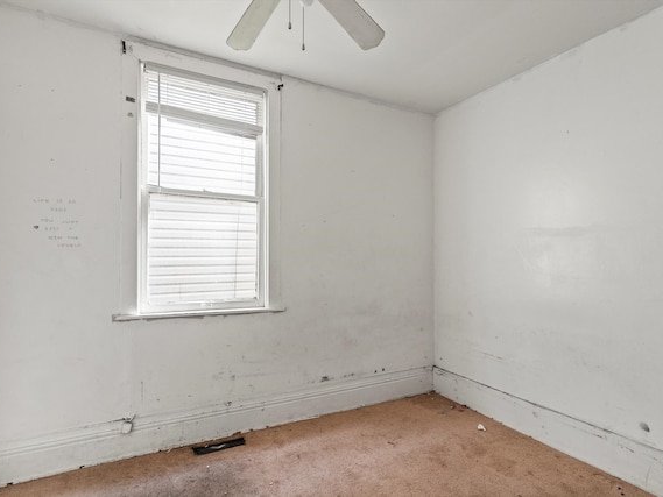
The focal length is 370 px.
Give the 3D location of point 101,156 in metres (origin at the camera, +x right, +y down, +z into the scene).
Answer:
(-1.43, -0.57, 2.22)

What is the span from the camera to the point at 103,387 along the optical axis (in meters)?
2.19

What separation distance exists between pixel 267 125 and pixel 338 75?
67 cm

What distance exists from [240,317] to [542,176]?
7.84ft

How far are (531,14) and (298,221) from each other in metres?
1.94

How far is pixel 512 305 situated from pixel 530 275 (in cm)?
28

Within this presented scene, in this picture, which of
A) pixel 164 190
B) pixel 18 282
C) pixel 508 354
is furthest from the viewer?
pixel 508 354

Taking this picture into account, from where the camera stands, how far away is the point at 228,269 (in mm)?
2655

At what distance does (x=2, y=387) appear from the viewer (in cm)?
196

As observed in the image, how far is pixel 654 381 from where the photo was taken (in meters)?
2.10

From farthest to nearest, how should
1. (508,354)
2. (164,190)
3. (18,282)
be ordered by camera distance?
(508,354)
(164,190)
(18,282)

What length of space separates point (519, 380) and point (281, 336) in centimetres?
180

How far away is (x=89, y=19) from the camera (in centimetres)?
213

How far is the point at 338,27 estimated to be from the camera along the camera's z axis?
2.22 metres

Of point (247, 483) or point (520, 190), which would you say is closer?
point (247, 483)

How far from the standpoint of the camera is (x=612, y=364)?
2.27 m

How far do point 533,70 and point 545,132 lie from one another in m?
0.48

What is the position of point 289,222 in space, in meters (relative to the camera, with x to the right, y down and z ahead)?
(-0.33, -0.20, 2.84)

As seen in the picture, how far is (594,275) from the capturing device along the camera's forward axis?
2369 mm

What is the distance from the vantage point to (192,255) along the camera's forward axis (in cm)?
251

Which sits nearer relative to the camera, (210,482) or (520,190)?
(210,482)

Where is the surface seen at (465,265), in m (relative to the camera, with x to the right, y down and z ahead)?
(1.16, 0.15, 3.24)

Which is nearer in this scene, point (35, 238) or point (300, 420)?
point (35, 238)
